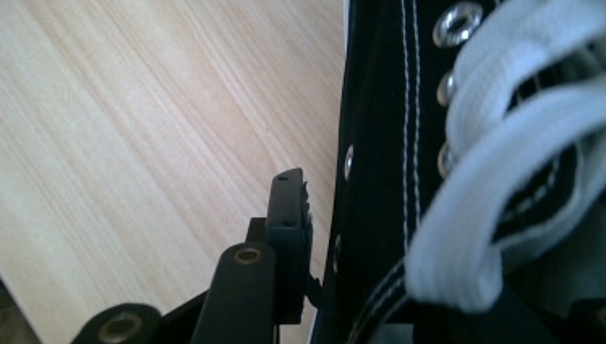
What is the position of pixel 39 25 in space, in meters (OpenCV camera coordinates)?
(-0.119, -0.067, 0.157)

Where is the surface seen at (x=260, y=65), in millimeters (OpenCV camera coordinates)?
(-17, -43, 141)

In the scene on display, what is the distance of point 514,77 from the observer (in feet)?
0.226

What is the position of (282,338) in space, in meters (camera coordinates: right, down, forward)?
(-0.008, 0.062, 0.131)

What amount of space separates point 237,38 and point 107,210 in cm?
9.0

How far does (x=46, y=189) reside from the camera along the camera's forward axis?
0.152 meters

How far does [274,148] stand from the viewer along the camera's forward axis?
139 mm

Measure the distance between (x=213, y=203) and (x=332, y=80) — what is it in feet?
0.223

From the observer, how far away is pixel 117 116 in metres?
0.149

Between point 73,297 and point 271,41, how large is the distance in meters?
0.136

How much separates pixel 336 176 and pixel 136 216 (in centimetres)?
8.4

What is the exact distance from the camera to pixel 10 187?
155 millimetres

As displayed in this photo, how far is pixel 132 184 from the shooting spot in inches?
5.76

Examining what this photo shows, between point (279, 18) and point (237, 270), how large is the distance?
109 mm

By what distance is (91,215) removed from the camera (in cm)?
14.8

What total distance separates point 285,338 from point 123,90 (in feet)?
0.396

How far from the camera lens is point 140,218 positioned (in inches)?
5.71

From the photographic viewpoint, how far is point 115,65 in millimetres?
151
